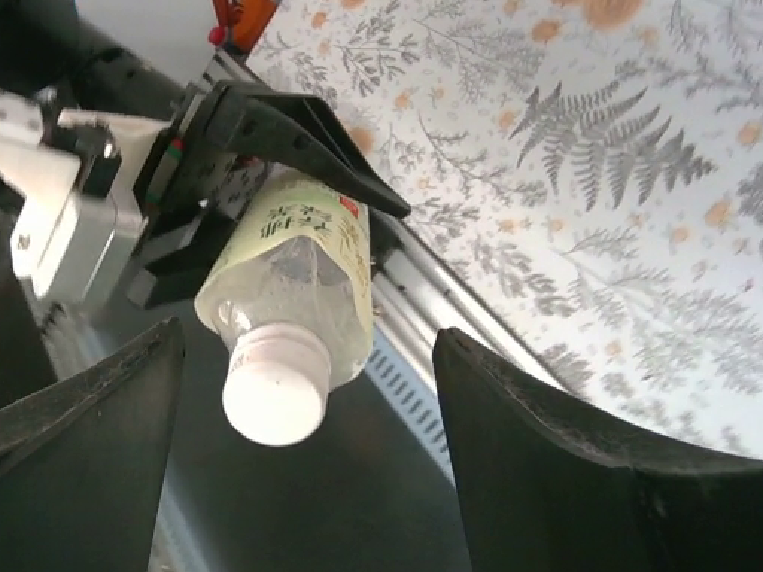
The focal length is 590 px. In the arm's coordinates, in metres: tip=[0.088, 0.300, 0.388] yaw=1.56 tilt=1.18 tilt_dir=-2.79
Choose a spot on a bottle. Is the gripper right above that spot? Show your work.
Bottle: at (283, 295)
Spot straight below the gripper: (641, 358)
Gap right in the image ≈ -0.034 m
Gap up in the image ≈ 0.015 m
Image right, in the arm's axes = (cos(yaw), sin(yaw)) = (cos(1.56), sin(1.56)) = (0.011, 1.000)
Image up, in the arm's axes = (-sin(yaw), cos(yaw)) = (-1.000, 0.011)
Move = gap right × image right + gap up × image up = -0.034 × (0.011, 1.000) + 0.015 × (-1.000, 0.011) = (-0.015, -0.034) m
Goal = tip + move = (0.088, 0.300) + (-0.015, -0.034) = (0.073, 0.266) m
Length of the move = √((-0.015)² + (-0.034)²) = 0.037 m
Lined up (within 0.02 m)? 0.037 ≥ 0.02, so no
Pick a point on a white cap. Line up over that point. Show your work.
White cap: at (279, 367)
Spot straight below the gripper: (641, 358)
Gap right in the image ≈ -0.017 m
Gap up in the image ≈ -0.008 m
Image right, in the arm's axes = (cos(yaw), sin(yaw)) = (cos(1.56), sin(1.56)) = (0.011, 1.000)
Image up, in the arm's axes = (-sin(yaw), cos(yaw)) = (-1.000, 0.011)
Move = gap right × image right + gap up × image up = -0.017 × (0.011, 1.000) + (-0.008) × (-1.000, 0.011) = (0.008, -0.017) m
Goal = tip + move = (0.088, 0.300) + (0.008, -0.017) = (0.096, 0.283) m
Length of the move = √(0.008² + (-0.017)²) = 0.019 m
Lined up already (within 0.02 m)? 0.019 < 0.02, so yes
